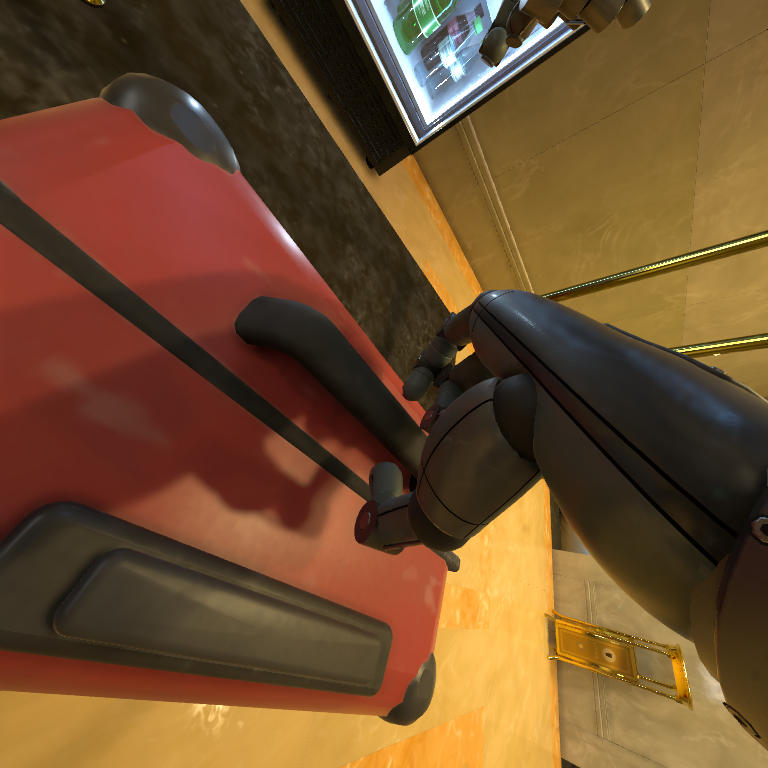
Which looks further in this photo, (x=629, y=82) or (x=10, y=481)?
(x=629, y=82)

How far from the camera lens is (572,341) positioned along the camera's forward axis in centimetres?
7.9

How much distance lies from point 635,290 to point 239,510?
257.6 cm

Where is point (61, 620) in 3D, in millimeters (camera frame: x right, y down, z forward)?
(-84, 62, 79)

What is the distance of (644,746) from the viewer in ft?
6.436

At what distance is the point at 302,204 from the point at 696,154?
1.837 metres

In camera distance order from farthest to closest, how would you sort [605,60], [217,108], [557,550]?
[557,550], [605,60], [217,108]

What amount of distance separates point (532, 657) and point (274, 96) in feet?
9.712

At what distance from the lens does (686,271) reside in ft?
5.849

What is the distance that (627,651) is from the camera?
2.002 m

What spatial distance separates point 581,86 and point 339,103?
3.367 feet

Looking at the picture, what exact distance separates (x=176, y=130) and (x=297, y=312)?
0.091 meters

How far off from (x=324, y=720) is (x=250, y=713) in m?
0.234

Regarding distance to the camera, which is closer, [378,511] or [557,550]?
[378,511]

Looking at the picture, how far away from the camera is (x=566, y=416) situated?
0.068 m

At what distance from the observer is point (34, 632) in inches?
3.08

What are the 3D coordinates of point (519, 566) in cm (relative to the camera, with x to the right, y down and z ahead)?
(90.0, 121.2, 200.3)

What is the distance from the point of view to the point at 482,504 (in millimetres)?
93

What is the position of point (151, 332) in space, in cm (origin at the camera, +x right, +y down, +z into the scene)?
(-8.7, -1.9, 11.3)

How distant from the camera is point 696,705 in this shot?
193.1cm

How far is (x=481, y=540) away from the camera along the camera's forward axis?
1586mm

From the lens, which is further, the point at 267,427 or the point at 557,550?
the point at 557,550

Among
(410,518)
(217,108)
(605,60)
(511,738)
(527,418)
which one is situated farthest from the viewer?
(511,738)
